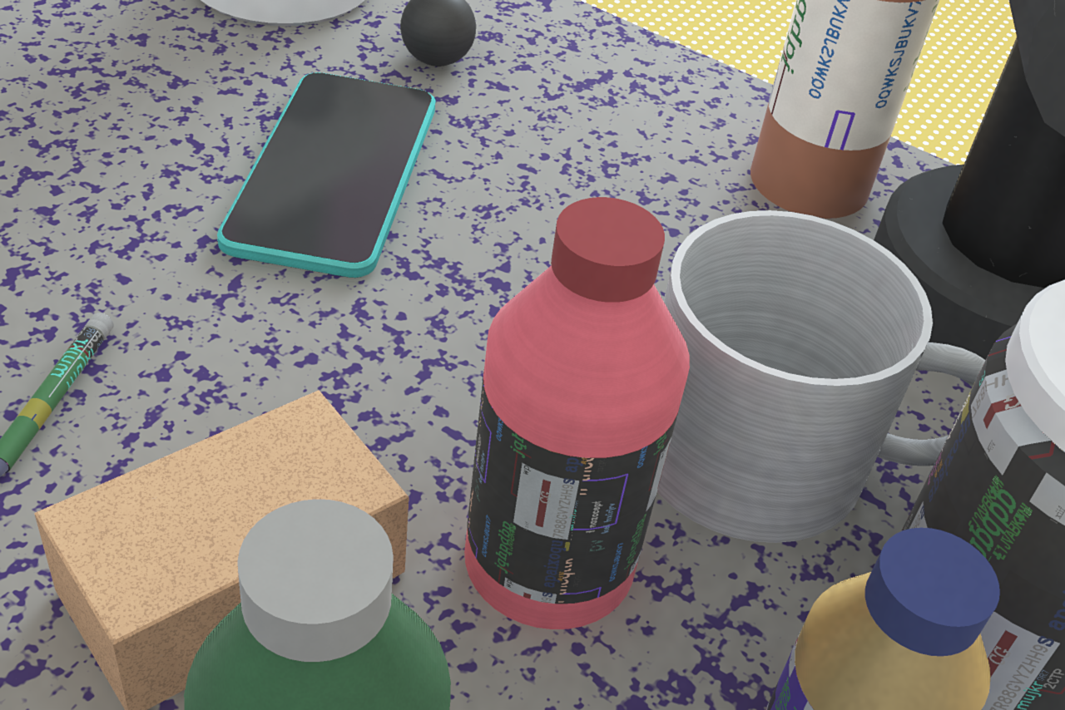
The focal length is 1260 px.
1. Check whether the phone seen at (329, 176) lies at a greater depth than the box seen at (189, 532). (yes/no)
yes
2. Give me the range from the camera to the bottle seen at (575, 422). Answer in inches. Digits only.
14
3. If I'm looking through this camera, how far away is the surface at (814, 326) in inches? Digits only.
20
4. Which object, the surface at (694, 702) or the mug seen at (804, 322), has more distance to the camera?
mug seen at (804, 322)
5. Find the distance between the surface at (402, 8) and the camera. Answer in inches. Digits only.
28
